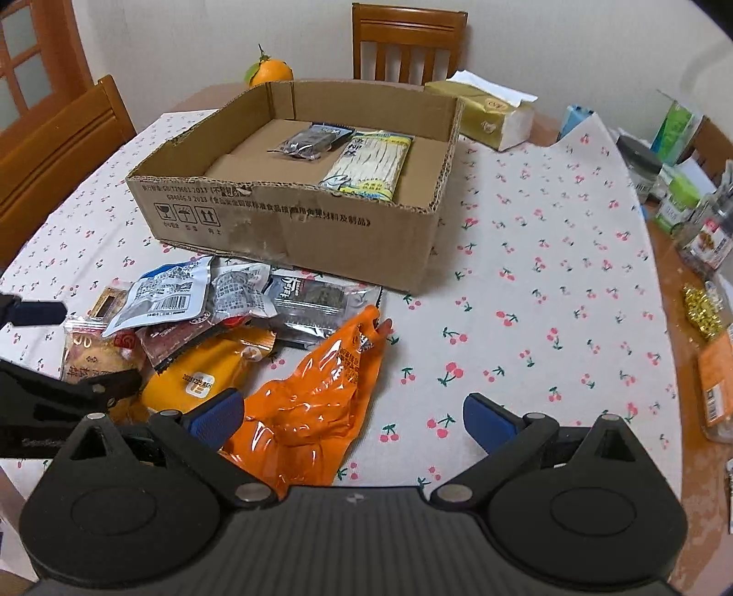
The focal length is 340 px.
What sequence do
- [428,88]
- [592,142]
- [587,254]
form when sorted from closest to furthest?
[587,254], [592,142], [428,88]

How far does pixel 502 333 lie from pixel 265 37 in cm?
141.5

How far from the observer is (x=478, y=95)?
35.3 centimetres

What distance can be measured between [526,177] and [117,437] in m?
0.424

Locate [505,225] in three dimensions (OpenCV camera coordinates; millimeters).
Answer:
(140, -83, 289)

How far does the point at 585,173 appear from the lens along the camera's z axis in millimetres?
338

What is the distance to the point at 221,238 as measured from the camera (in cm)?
25.2

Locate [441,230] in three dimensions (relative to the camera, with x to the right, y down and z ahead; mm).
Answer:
(75, -73, 285)

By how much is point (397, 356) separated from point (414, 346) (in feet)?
0.045

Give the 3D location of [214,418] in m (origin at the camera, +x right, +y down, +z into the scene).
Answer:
(-0.048, 0.035, 0.105)

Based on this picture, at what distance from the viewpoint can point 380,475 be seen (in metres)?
0.175

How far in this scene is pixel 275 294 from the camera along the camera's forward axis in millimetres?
228

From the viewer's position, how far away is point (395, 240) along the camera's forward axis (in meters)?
0.203

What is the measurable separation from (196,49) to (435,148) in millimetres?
1446

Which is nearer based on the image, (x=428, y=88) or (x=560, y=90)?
(x=428, y=88)

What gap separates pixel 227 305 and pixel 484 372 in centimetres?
16.8

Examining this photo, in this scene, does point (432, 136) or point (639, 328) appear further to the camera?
point (432, 136)

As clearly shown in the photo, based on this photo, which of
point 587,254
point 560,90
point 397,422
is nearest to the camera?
point 397,422

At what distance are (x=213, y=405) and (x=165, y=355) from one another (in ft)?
0.276

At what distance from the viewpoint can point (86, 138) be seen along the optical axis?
1.361 ft

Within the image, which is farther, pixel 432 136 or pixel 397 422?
pixel 432 136

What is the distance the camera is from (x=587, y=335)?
22.1 centimetres

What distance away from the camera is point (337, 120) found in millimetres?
383
